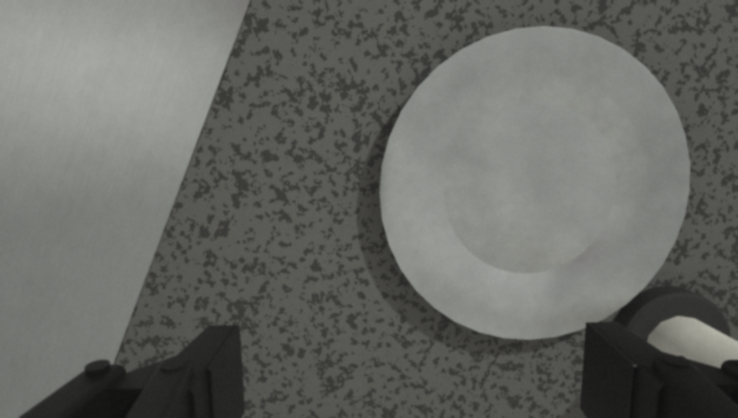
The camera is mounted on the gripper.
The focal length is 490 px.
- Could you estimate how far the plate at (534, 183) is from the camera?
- 0.375 m.
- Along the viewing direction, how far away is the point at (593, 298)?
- 0.382 m.
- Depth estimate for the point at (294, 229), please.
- 0.377 m.
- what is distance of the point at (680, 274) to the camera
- 0.396 m.
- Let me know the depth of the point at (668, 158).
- 0.367 m.
